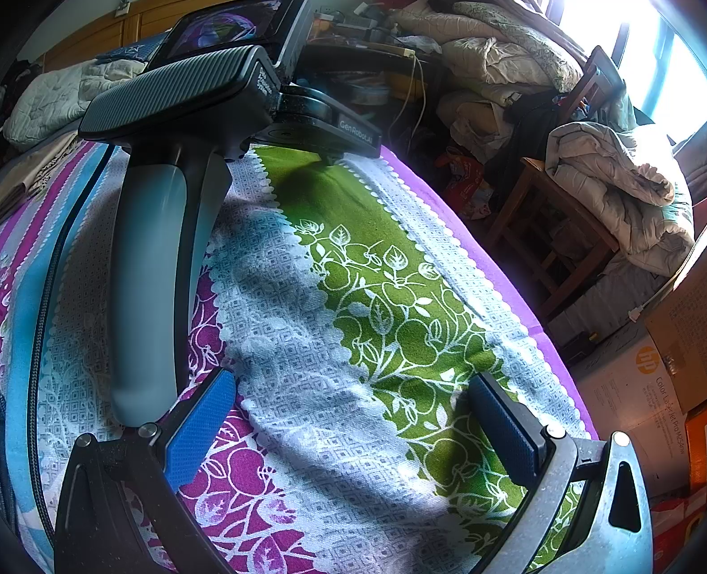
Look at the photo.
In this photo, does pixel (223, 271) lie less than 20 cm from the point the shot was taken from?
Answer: Yes
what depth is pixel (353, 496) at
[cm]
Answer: 7.6 cm
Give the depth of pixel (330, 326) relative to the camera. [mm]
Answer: 114 mm
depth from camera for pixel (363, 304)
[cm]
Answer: 12.1 cm
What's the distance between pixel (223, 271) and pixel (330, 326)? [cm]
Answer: 6.0 cm
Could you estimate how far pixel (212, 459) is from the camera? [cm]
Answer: 7.7 cm
